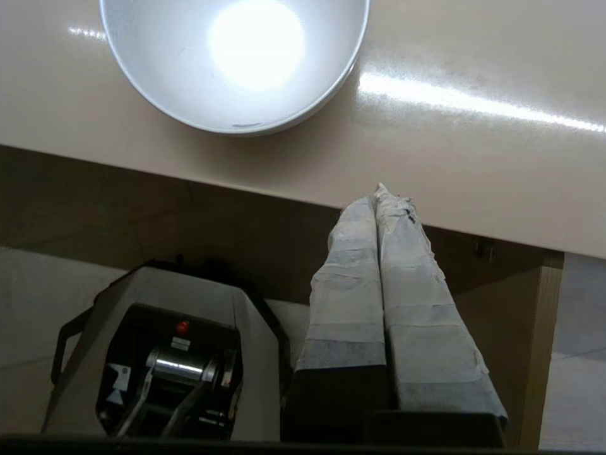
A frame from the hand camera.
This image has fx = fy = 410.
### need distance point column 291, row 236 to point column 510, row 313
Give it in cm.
87.6 centimetres.

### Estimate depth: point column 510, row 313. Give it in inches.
11.7 inches.

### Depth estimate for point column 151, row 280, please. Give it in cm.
96.0 centimetres.

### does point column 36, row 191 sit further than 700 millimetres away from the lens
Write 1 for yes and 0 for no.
1

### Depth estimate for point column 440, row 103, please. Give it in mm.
221 millimetres.

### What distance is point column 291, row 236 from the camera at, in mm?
1152 millimetres.

